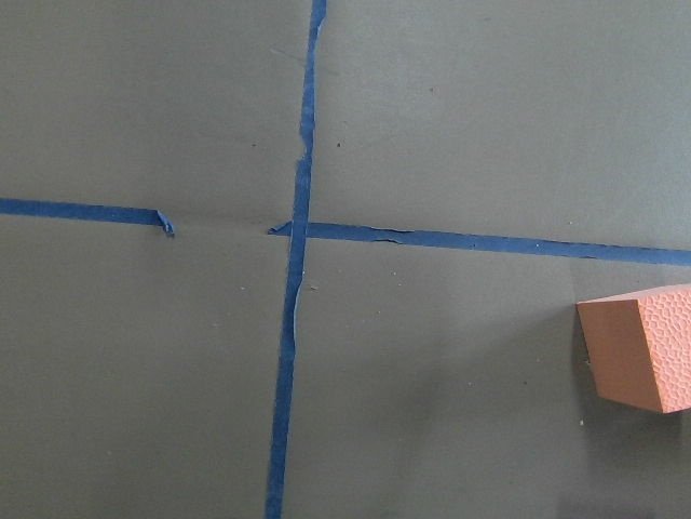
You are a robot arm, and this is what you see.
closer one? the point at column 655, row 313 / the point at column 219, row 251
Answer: That would be the point at column 655, row 313.
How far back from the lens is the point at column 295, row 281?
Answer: I'd estimate 31.3cm.
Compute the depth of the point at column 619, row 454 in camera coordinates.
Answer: It's 31.1cm away.
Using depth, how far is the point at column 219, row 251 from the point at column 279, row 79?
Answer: 11.9cm
